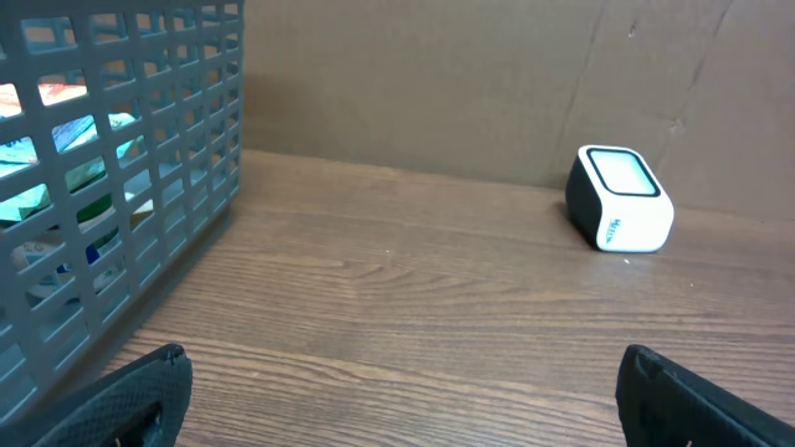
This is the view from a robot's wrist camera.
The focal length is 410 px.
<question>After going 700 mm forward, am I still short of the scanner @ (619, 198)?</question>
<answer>no</answer>
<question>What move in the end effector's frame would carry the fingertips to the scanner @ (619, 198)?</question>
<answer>right 24.8 cm, down 9.9 cm, forward 34.9 cm</answer>
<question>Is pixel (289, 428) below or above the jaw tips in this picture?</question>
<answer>below</answer>
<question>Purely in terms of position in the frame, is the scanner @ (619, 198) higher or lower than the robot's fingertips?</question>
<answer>higher</answer>
